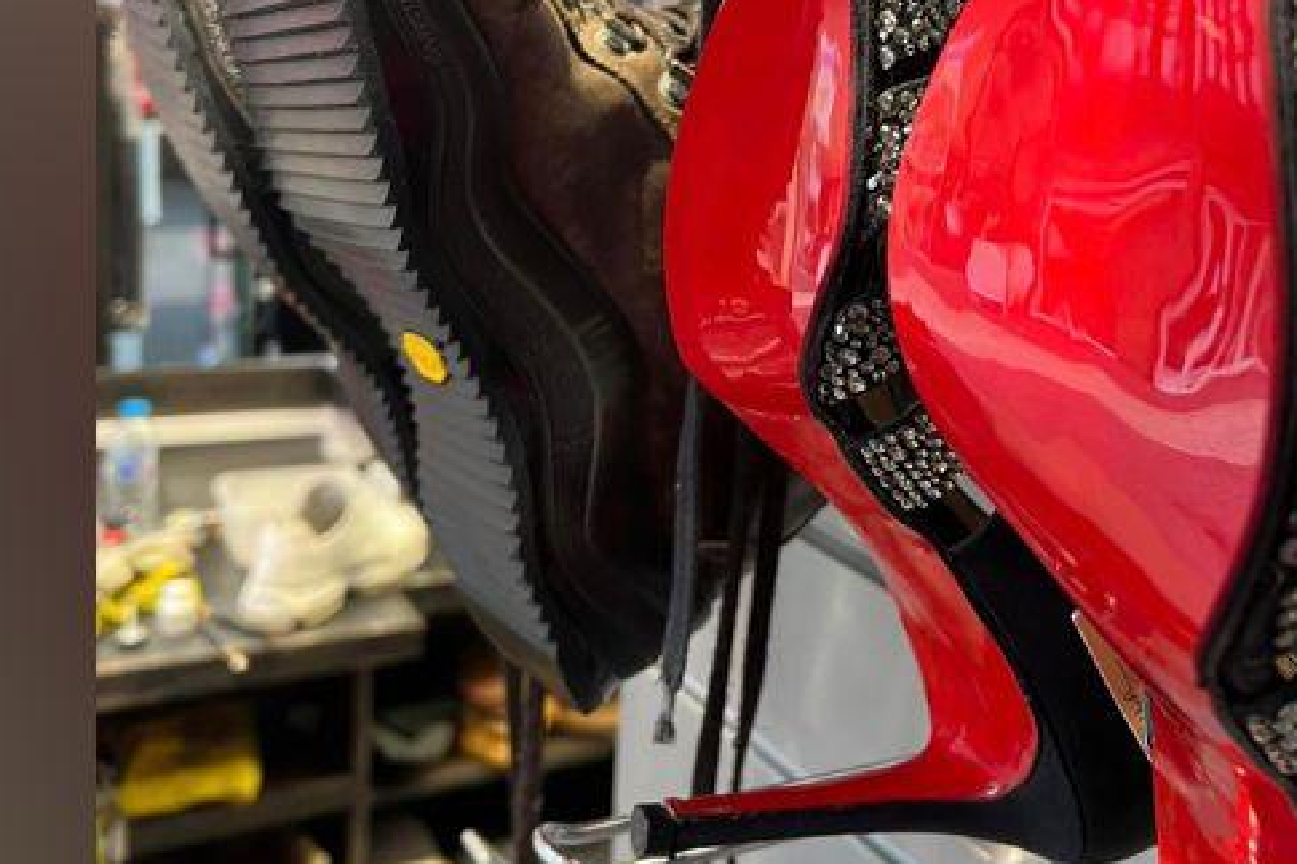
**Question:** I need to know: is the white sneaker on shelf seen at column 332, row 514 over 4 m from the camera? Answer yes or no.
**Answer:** No.

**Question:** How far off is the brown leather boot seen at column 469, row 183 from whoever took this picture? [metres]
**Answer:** 0.495 m.

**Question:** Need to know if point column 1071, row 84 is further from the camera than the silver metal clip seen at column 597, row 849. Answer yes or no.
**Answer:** No.

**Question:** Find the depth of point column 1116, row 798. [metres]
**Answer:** 0.457 m.

